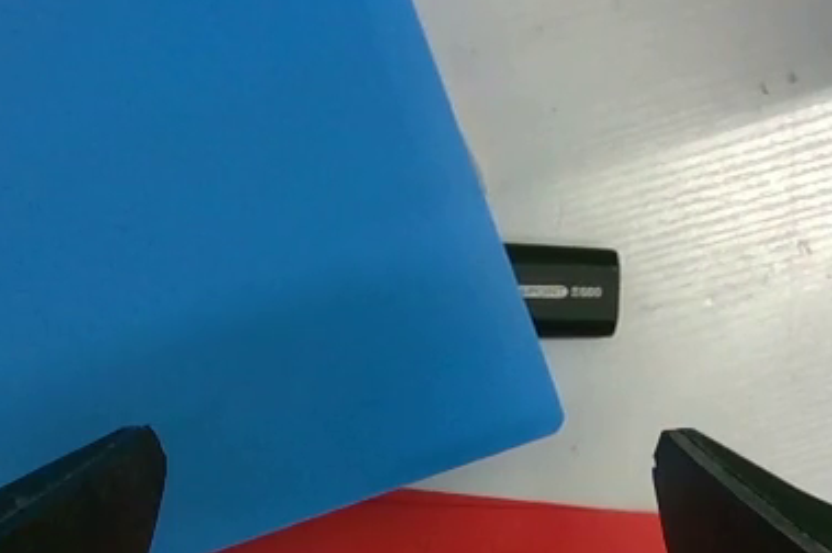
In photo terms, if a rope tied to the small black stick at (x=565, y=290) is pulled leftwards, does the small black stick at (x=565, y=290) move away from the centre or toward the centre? Toward the centre
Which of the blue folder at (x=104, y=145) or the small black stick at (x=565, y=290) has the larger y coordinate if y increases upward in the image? The blue folder
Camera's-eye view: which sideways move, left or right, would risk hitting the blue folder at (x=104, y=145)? Left
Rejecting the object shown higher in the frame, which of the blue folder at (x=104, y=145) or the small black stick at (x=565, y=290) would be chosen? The small black stick
